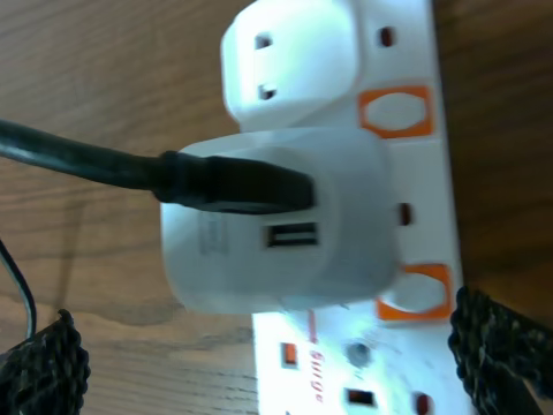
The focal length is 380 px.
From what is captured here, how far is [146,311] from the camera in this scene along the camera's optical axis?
18.2cm

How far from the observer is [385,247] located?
3.47 inches

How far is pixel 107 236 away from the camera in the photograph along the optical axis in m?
0.194

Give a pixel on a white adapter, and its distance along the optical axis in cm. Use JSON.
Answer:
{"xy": [281, 235], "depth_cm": 9.1}

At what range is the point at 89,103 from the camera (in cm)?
20.4

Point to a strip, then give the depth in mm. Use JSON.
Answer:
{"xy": [270, 369], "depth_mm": 128}

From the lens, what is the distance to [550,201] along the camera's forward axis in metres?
0.120

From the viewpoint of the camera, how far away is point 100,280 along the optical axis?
196 mm

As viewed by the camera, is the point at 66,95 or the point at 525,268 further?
the point at 66,95

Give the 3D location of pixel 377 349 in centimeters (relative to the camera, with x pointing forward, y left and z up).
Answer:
(11.4, -3.0, -4.3)

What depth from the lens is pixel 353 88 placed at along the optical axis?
0.116 m

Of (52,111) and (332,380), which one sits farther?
(52,111)

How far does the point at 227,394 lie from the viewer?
0.532ft

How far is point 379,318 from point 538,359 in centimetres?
4.7

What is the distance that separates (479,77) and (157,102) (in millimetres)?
140

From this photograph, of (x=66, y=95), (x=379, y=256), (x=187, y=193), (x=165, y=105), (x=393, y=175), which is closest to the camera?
(x=187, y=193)

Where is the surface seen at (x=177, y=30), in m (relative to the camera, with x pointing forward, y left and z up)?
(0.181, 0.049, 0.087)

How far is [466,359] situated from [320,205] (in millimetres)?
46

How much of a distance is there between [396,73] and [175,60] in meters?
0.112
